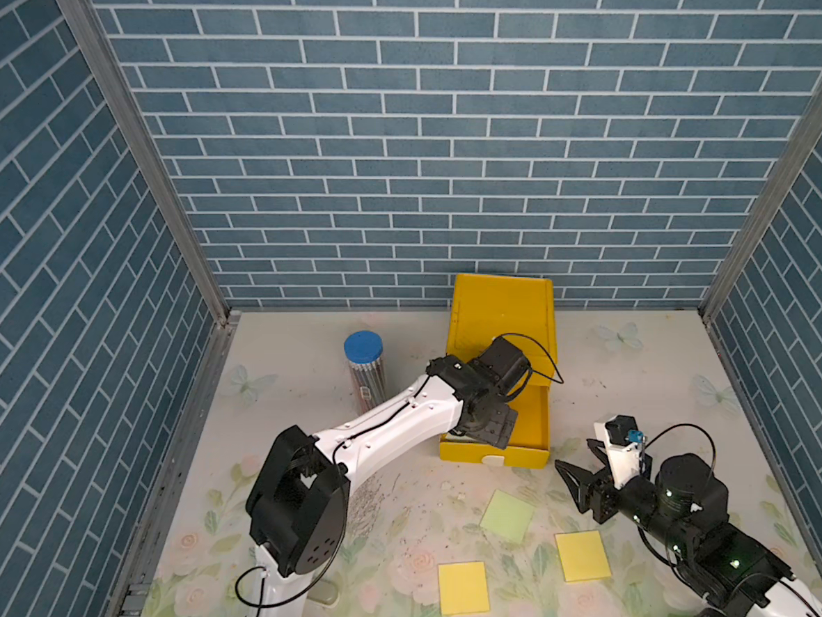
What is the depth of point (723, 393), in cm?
109.8
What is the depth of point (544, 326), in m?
0.908
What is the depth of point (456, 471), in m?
0.972
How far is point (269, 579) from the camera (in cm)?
55.2
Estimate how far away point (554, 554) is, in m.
0.870
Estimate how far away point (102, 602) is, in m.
0.849
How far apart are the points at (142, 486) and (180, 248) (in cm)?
49.2
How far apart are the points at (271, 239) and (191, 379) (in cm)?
36.2
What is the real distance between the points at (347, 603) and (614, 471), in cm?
47.6
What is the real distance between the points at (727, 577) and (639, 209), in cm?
75.8
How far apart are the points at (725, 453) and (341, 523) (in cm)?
81.7
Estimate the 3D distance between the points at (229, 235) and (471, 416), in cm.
75.3
